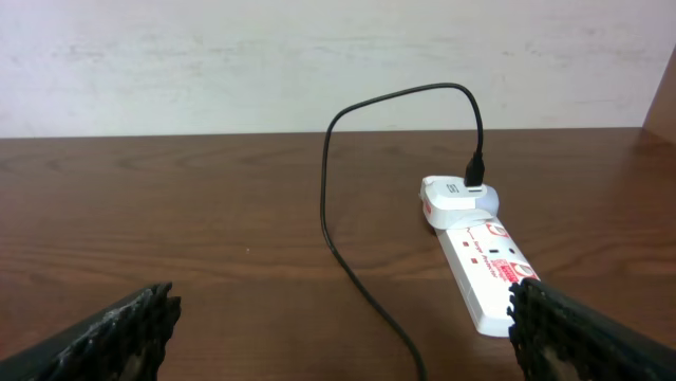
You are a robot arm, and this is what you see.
**Say the connector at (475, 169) is blown rightward. Does it drift toward the edge or the middle of the image?**
the edge

**In an image editor, if I drag the connector horizontally until it overlaps the gripper, which direction, left or right, do I drag?**
left

